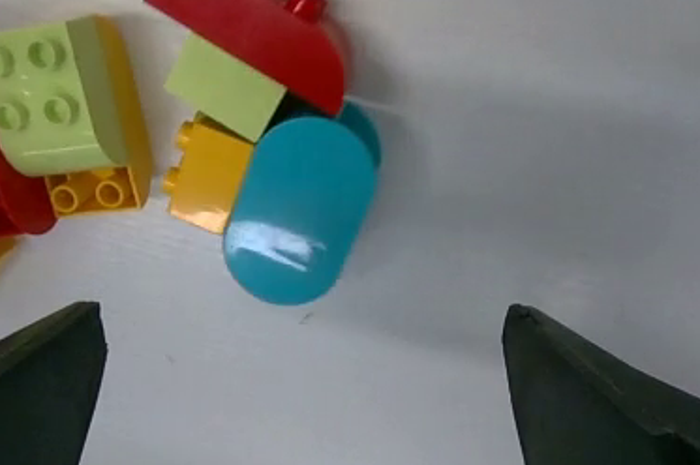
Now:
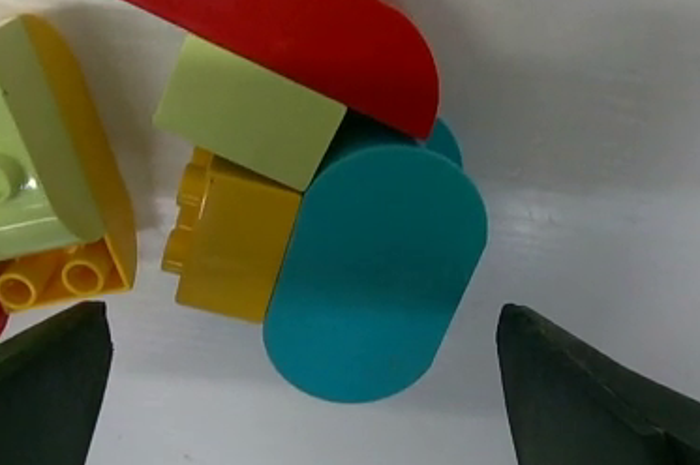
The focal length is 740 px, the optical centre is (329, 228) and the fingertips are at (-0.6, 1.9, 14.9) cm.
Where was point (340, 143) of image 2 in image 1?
[281, 113]
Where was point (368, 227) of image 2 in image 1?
[295, 172]
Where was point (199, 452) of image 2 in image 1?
[180, 353]
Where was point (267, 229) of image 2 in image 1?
[230, 167]
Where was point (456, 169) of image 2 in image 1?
[354, 138]
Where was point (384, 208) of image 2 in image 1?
[306, 159]
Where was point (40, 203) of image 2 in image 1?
[89, 131]
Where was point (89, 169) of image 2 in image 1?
[123, 120]
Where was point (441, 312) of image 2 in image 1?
[344, 239]
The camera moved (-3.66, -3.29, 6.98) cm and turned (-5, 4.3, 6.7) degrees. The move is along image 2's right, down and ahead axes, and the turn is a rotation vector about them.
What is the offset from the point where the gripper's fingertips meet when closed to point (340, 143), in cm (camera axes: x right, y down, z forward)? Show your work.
In image 1: (281, 113)
Lens distortion: small
Corrected for the turn = (281, 113) rotated by (5, -4.3, -6.7) degrees = (206, 55)
Parallax in x = 206 - 340 = -134 px
Pixels from centre = 206 - 329 = -123 px
Depth = (focal length * move right - pixels from centre * move ahead) / parallax = (740 * (-3.66) - (-123) * 6.98) / (-134) = (-2708.4 - (-858.54)) / (-134) = -1849.86 / (-134) = 13.8 cm
Right of the camera = (x - centre x) * depth / focal length = (340 - 329) * 13.8 / 740 = 0.2 cm
Down from the camera = (y - centre y) * depth / focal length = (143 - 228) * 13.8 / 740 = -1.6 cm
Offset = (right, down, depth) - fingertips = (0.2, -1.6, 13.8) - (-0.6, 1.9, 14.9) = (0.8, -3.5, -1.1) cm
Is that point where the fingertips would close? no
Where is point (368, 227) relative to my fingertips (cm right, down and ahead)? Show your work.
In image 1: (295, 172)
Lens distortion: small
Corrected for the turn = (295, 172) rotated by (5, -4.3, -6.7) degrees = (228, 114)
Parallax in x = 228 - 368 = -140 px
Pixels from centre = 228 - 329 = -101 px
Depth = (focal length * move right - pixels from centre * move ahead) / parallax = (740 * (-3.66) - (-101) * 6.98) / (-140) = (-2708.4 - (-704.98)) / (-140) = -2003.42 / (-140) = 14.3 cm
Right of the camera = (x - centre x) * depth / focal length = (368 - 329) * 14.3 / 740 = 0.8 cm
Down from the camera = (y - centre y) * depth / focal length = (227 - 228) * 14.3 / 740 = 0.0 cm
Offset = (right, down, depth) - fingertips = (0.8, 0.0, 14.3) - (-0.6, 1.9, 14.9) = (1.4, -1.9, -0.6) cm
Is that point where the fingertips would close? maybe
